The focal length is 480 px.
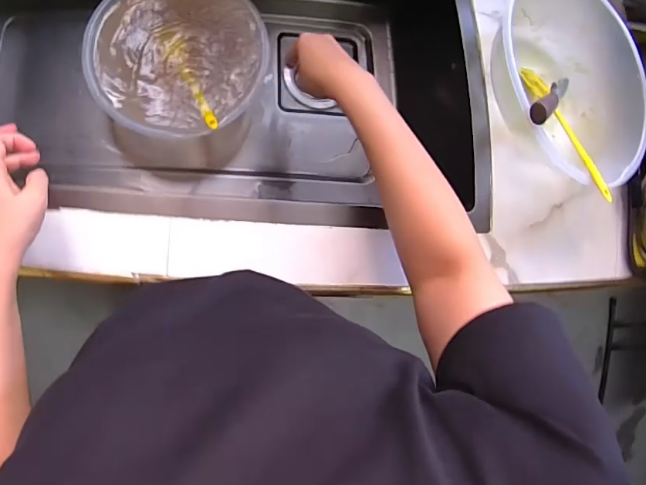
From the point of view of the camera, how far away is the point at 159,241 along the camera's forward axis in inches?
17.33

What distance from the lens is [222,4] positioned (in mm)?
570

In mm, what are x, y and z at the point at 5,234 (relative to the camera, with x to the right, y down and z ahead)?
(-238, -2, 302)

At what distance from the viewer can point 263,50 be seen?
23.04 inches

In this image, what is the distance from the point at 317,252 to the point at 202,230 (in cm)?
11.9

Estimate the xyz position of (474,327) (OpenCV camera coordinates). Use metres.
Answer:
(0.111, 0.060, 0.323)

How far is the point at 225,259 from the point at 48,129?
1.388 ft

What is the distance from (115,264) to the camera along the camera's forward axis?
42.8cm

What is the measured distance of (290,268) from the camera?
0.470m

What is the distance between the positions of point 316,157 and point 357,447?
0.600 metres

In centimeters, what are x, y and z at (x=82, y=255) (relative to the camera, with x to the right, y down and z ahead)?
(-23.1, 1.6, 41.9)

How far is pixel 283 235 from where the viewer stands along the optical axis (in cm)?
47.6

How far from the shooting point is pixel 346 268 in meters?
0.493

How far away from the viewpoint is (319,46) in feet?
1.526

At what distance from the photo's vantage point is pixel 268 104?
2.353 feet
